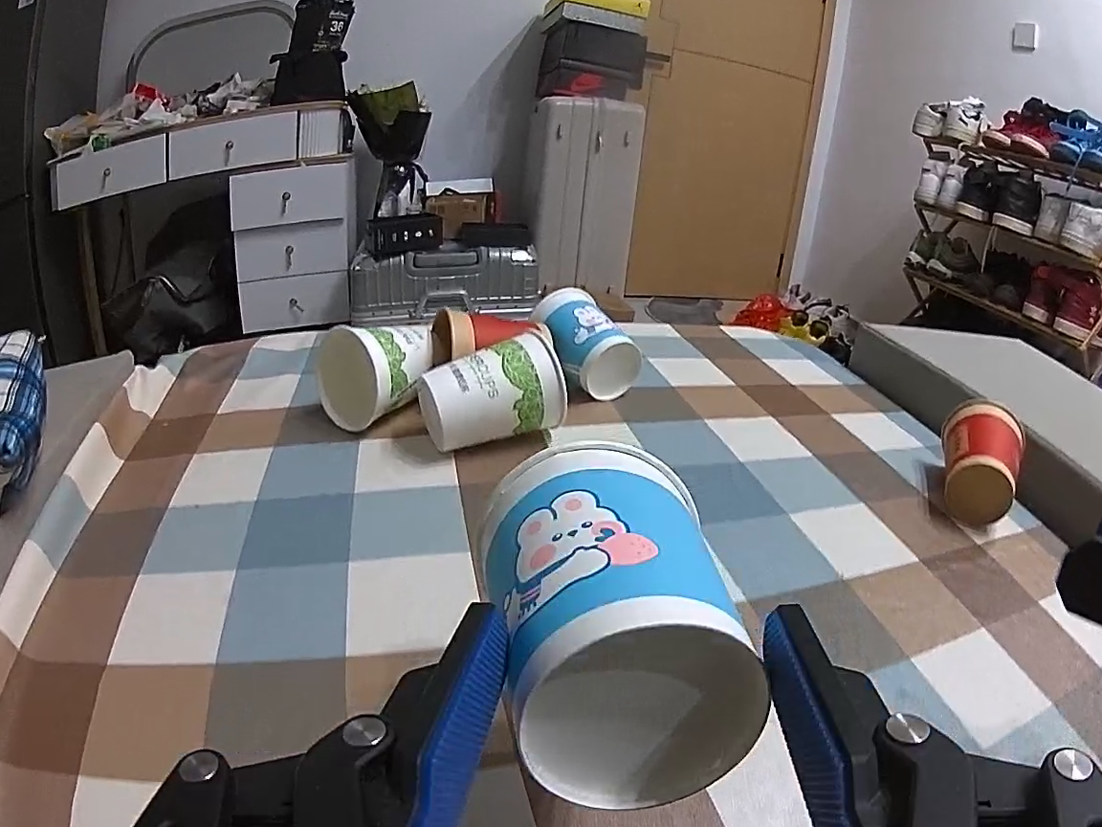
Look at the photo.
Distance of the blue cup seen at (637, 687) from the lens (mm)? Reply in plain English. The camera is 106 mm from the blue cup seen at (637, 687).
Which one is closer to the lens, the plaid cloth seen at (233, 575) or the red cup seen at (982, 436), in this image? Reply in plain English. That's the plaid cloth.
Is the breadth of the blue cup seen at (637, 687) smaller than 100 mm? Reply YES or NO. YES.
